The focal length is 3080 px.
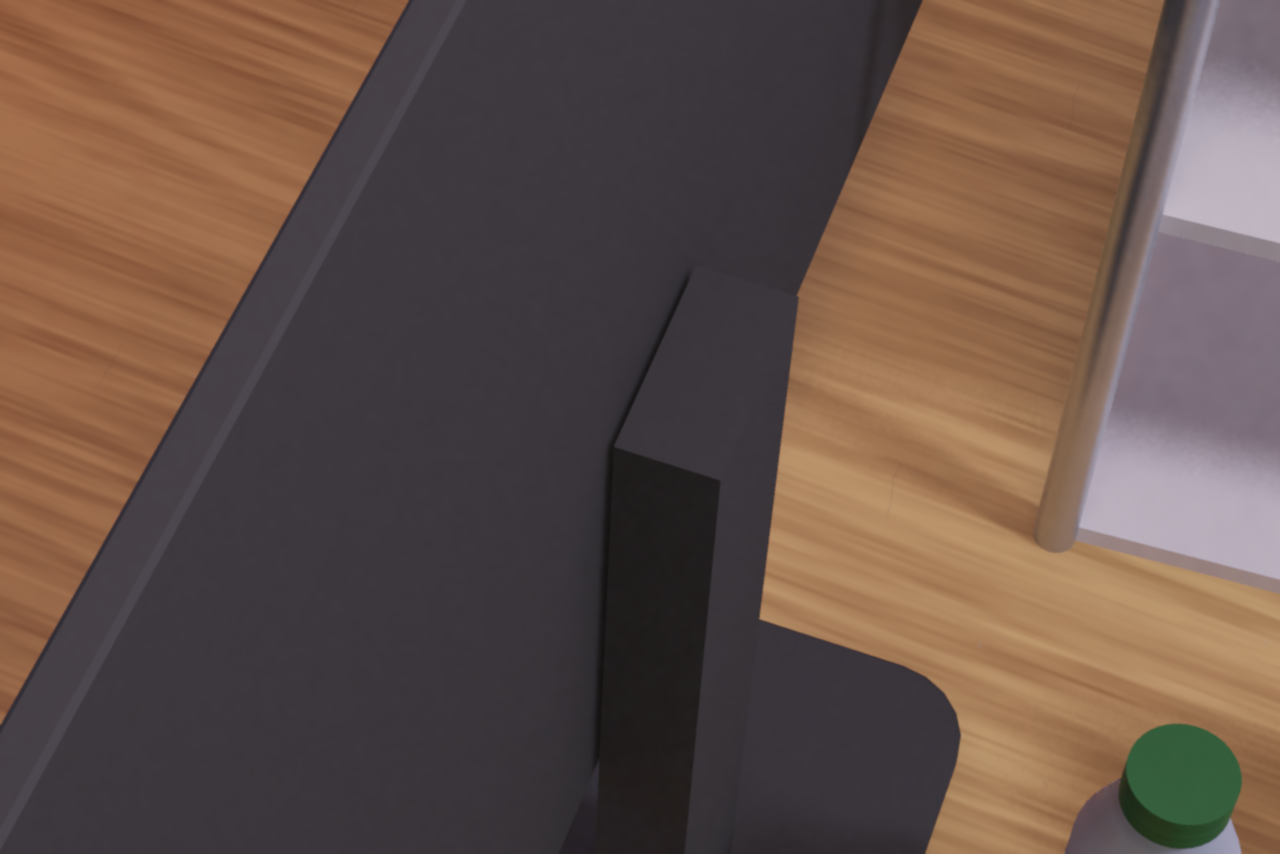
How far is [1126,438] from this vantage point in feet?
3.354

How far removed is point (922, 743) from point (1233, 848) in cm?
14.8

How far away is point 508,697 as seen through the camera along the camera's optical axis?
2.161ft

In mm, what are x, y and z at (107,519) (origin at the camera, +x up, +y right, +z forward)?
(-30, -173, 999)

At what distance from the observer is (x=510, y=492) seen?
0.598 m

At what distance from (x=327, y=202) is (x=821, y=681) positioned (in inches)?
21.46

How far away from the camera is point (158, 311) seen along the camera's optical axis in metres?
1.050

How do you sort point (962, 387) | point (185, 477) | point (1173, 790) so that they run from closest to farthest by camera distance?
point (185, 477)
point (1173, 790)
point (962, 387)

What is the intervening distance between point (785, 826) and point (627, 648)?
0.667 ft

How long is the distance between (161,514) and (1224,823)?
0.456 metres

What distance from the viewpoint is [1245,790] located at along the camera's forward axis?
95.5cm

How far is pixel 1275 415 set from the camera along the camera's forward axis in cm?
103.0

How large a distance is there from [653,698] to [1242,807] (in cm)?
27.0

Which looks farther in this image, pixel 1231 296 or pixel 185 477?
pixel 1231 296

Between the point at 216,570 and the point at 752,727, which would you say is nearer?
the point at 216,570

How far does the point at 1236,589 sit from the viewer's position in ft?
3.275

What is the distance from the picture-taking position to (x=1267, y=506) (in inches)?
39.70

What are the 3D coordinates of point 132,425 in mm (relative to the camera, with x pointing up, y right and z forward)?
(1, -168, 1021)

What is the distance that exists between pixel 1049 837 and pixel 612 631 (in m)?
0.253

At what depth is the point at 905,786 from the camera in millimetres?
940

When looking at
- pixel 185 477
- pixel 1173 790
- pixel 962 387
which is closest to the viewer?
pixel 185 477

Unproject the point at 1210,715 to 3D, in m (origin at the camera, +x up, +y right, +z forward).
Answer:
(-0.091, 0.180, 0.970)

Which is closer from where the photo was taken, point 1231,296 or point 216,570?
point 216,570
